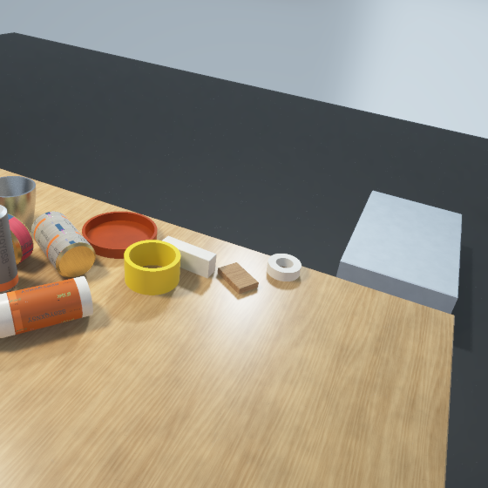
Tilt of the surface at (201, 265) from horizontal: 90°
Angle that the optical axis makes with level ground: 32°
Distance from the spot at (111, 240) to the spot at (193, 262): 17.5 centimetres
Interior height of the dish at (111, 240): 1.8 centimetres
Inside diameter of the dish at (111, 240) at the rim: 12.6 centimetres
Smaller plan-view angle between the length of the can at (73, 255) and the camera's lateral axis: 52°
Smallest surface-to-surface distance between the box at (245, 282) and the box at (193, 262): 0.6 centimetres
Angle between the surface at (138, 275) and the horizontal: 90°
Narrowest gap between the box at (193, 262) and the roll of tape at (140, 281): 0.7 centimetres
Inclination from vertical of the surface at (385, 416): 90°
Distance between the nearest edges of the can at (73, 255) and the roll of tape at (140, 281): 4.9 centimetres
